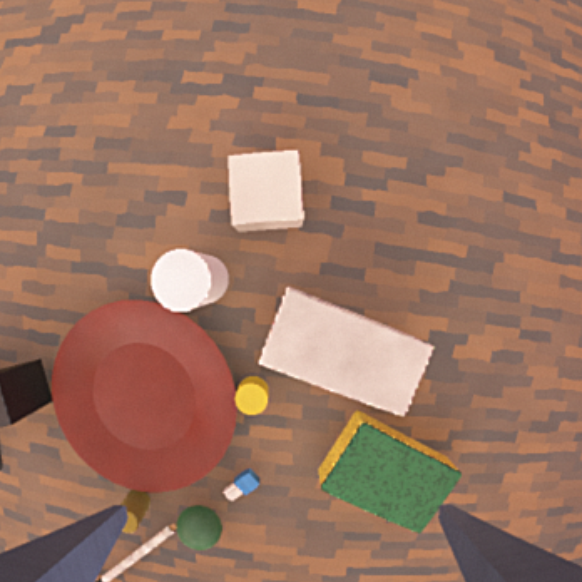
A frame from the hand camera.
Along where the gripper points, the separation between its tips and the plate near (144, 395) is 248 millimeters.
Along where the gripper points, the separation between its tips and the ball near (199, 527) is 218 millimeters.
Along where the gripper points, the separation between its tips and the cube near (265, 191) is 201 millimeters.
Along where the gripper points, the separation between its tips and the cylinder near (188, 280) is 163 millimeters.
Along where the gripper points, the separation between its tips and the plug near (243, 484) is 244 millimeters.
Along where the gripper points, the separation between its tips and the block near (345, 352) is 182 millimeters.
